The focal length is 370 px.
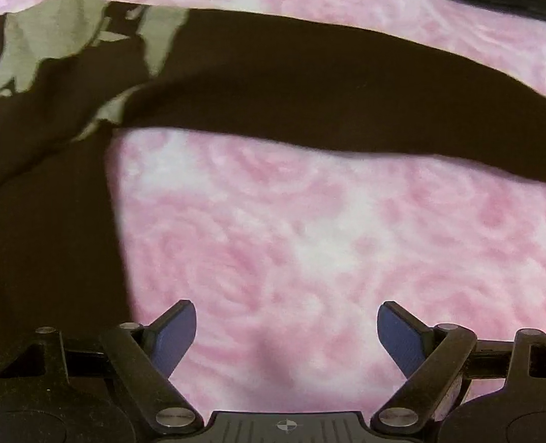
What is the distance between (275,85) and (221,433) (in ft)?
0.743

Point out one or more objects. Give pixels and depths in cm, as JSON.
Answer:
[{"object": "pink rose-print bedspread", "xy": [338, 231], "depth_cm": 21.6}]

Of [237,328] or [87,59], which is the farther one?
[87,59]

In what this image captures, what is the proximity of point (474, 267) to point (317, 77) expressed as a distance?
0.163 metres

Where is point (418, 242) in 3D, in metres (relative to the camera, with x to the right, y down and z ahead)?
(0.088, 0.013, 0.208)

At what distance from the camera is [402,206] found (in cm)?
21.4

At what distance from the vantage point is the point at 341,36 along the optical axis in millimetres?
242

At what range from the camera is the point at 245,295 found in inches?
8.43

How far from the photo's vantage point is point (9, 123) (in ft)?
0.862

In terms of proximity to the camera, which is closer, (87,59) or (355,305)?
(355,305)

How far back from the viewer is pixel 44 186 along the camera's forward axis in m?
0.245

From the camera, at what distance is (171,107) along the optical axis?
24.5 centimetres

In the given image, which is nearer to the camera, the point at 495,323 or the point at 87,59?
the point at 495,323

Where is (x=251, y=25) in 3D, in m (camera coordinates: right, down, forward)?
(-0.016, -0.151, 0.253)

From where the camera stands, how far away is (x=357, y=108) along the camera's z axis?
22.8 centimetres

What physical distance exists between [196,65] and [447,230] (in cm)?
20.9

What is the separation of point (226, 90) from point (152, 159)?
0.231 feet

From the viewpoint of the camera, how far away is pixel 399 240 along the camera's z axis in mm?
210
